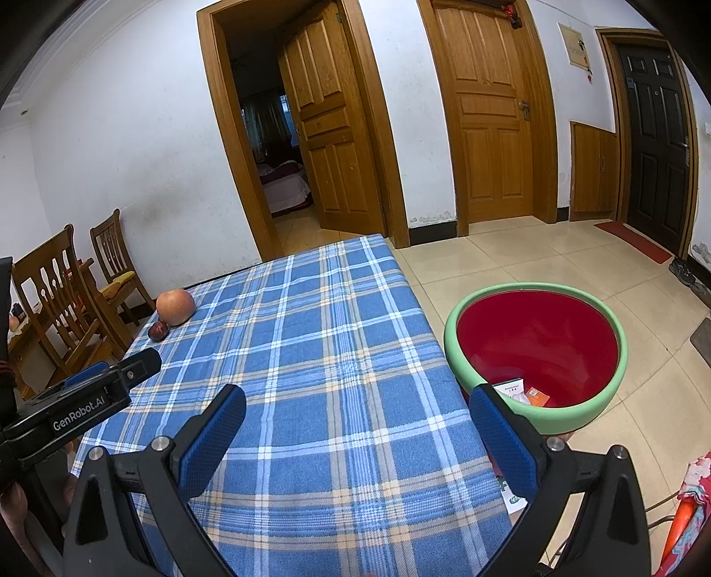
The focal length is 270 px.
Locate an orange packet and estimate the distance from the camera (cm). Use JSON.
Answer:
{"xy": [538, 397], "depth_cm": 38.9}

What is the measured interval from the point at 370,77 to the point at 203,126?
1017 mm

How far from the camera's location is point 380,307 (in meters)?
0.348

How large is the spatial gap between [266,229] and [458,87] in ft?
5.444

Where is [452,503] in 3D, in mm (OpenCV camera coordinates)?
(68, 137, 148)

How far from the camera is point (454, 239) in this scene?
1748mm

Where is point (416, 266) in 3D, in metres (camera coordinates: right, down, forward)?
(0.349, -0.247, 1.555)

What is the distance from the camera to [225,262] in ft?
5.569

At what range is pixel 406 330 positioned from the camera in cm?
30.4

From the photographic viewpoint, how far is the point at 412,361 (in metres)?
0.267

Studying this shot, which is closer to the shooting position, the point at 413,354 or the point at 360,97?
the point at 413,354

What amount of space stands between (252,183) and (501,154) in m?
1.792

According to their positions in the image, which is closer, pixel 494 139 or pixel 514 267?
pixel 514 267

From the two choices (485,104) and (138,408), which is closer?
(138,408)

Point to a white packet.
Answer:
(511, 391)

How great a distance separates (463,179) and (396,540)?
1856 mm

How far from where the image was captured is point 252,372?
0.983ft

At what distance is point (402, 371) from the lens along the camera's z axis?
25.9 centimetres

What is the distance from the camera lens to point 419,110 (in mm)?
1269

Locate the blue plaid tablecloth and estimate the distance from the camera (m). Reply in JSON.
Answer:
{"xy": [338, 355], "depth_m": 0.295}
